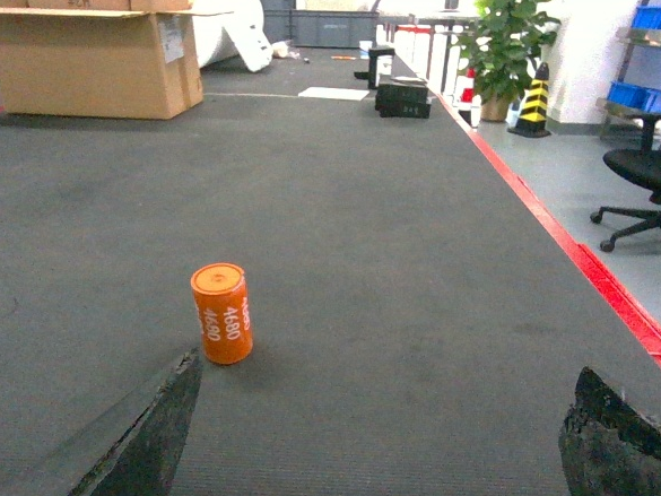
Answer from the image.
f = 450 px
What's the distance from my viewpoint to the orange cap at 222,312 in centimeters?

About 37.6 centimetres.

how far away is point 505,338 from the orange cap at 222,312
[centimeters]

They're about 27.9 centimetres apart.

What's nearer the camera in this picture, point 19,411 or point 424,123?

It looks like point 19,411 is nearer.

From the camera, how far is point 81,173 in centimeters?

I'd say 84.3 centimetres.

